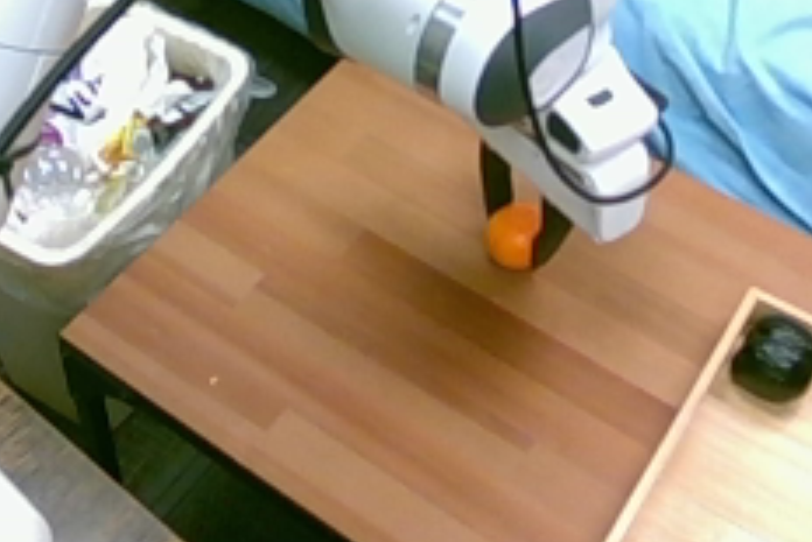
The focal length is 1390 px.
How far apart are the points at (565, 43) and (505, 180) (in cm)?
26.1
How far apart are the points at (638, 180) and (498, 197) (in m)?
0.16
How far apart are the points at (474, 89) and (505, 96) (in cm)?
2.0
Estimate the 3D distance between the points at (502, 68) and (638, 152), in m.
0.17
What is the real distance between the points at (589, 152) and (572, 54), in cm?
9.1
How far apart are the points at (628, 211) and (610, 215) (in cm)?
1.6
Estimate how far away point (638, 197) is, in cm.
97.0
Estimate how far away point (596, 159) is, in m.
0.95
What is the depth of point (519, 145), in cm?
103.0
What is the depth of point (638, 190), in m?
0.97
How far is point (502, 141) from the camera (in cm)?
105.1
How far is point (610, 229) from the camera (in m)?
0.97
